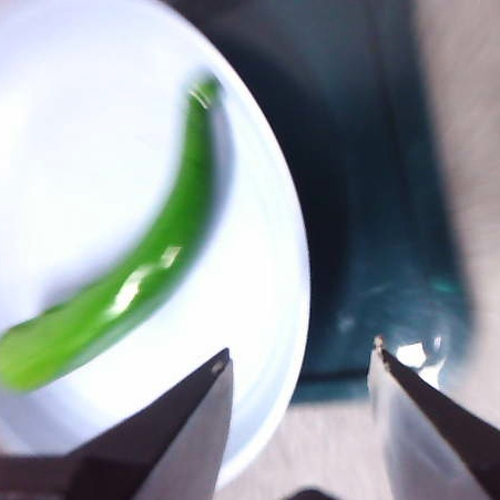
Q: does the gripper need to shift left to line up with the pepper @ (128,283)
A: Yes.
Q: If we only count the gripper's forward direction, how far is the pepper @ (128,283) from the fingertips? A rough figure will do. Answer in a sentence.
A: The approach depth from the fingertips to the pepper @ (128,283) is about 0.07 m.
